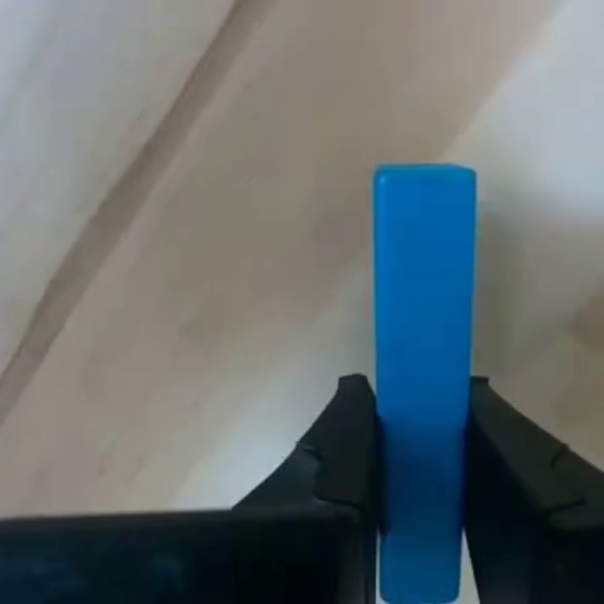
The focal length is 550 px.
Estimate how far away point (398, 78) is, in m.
0.107
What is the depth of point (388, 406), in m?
0.086
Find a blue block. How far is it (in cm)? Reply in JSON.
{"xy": [423, 192], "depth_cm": 7.9}
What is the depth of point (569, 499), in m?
0.061
